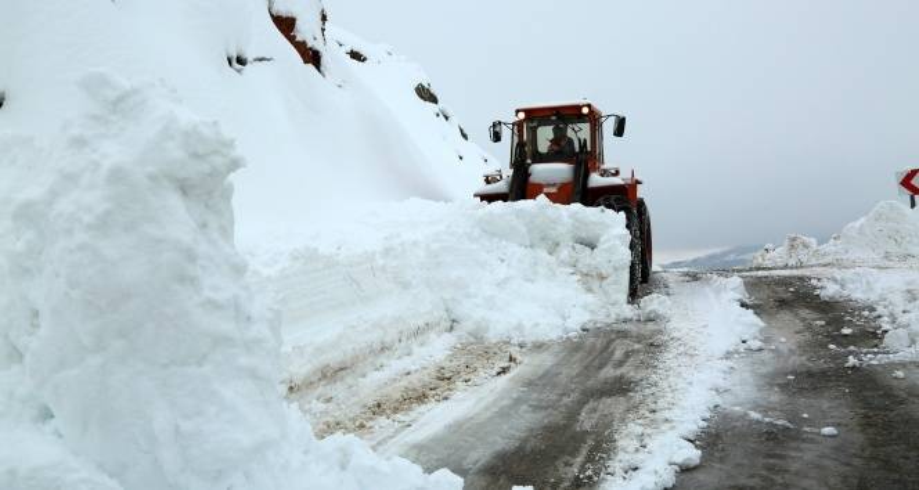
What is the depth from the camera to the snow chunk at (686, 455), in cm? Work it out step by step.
Edge pixels: (671, 456), (702, 456)
Physical size across the view: about 15.9 cm
Apparent size = 702 - 671 = 31 px
Focal length: about 660 px
Depth = focal length * physical size / apparent size = 660 * 15.9 / 31 = 338.5 cm
